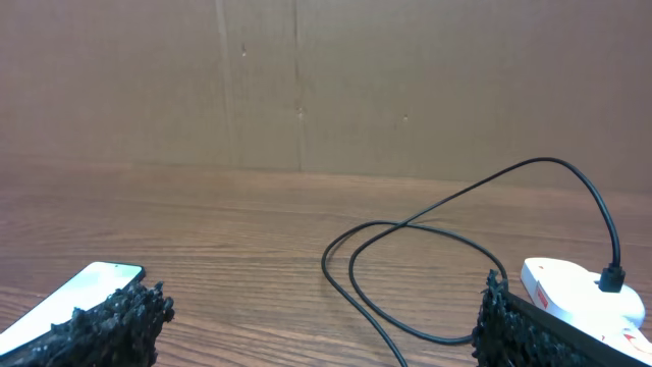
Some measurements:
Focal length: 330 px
the phone distance from fingertips (inches):
15.0
the connector left-right relation to gripper:
right
tool tip to the connector along axis (inches):
5.4
